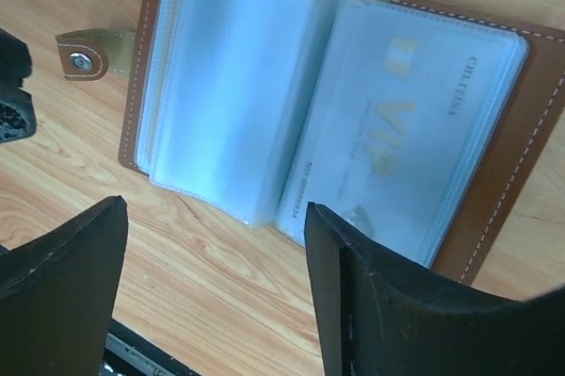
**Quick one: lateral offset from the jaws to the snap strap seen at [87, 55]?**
Left: 5.4 centimetres.

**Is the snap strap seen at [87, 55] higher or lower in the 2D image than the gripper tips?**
Higher.

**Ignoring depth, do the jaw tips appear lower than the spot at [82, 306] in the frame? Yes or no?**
No.

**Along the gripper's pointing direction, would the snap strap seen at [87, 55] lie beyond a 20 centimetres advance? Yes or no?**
No.

